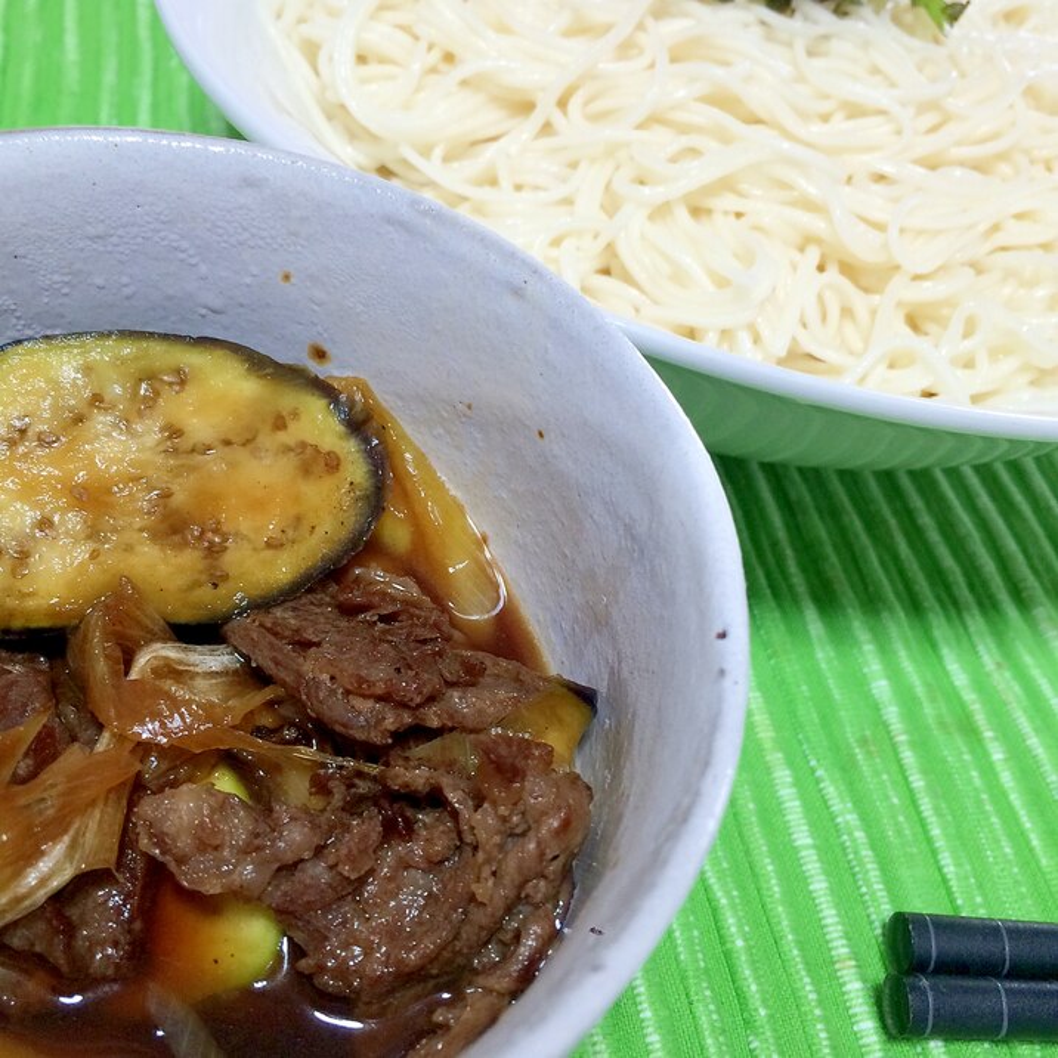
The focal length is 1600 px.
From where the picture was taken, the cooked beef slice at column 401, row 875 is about 0.222 m away.
